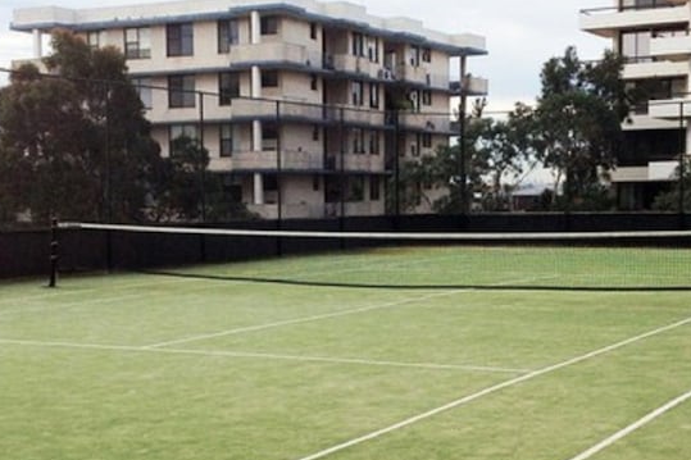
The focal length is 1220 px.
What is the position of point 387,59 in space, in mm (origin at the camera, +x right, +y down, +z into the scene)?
(2596, -10474, 74534)

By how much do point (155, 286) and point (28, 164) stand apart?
15.4 metres

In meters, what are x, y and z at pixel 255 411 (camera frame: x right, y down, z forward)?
(-0.69, 1.39, 9.36)

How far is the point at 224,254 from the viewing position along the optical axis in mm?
29795

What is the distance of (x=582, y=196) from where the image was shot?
171 feet

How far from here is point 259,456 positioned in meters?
7.76

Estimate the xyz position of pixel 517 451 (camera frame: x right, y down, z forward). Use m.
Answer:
(1.09, 1.40, 7.82)

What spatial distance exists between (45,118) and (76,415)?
27757 mm

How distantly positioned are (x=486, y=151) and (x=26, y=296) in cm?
2821

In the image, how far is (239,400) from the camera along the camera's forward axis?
9883 millimetres

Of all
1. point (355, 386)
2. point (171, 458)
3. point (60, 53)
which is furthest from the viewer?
point (60, 53)

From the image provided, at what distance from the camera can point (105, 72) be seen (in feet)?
147

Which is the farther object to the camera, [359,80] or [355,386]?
[359,80]

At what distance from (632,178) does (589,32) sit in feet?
40.9

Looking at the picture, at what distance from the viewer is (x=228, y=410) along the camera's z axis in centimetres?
942

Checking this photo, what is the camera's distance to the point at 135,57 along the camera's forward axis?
6482 cm

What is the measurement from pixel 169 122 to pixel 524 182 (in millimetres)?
16197

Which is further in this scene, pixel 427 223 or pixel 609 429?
pixel 427 223

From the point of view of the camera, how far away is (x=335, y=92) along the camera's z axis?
68.1 meters

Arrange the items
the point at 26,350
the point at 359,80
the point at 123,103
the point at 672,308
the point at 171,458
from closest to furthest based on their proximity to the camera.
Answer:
the point at 171,458
the point at 26,350
the point at 672,308
the point at 123,103
the point at 359,80

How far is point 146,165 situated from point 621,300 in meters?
18.9

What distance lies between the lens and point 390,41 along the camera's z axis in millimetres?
74741

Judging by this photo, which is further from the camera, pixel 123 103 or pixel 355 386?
pixel 123 103
